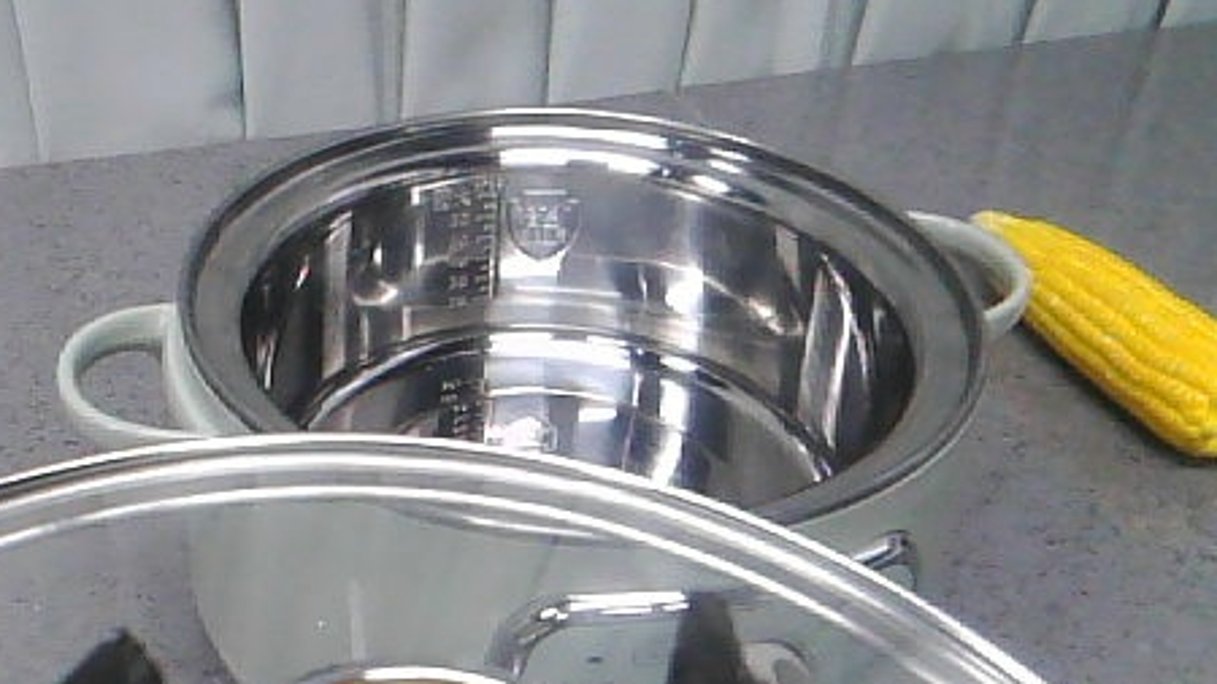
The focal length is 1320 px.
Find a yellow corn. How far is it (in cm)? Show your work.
Location: (1153, 347)
Edge pixels: (1088, 375), (1154, 279)
Apparent size = √((1154 − 1088)² + (375 − 279)²) = 116 px
True size ≈ 5.0 cm
Distance = focal length × true size / apparent size = 1320 × 5.0 / 116 = 56.9 cm
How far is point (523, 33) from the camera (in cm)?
80.2
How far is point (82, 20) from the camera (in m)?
0.69
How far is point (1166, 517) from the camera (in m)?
0.52
